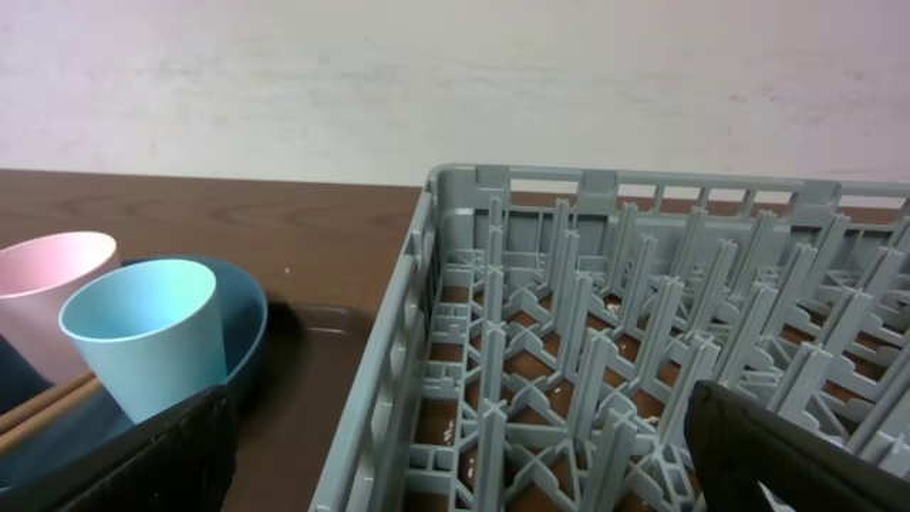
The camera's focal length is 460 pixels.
[request] Coming at the light blue cup from the side nearest the gripper: is that from the right or left in the image?
[reply] right
[request] If the light blue cup slid straight toward the gripper, which way would it move across this image, right or left?
[reply] right
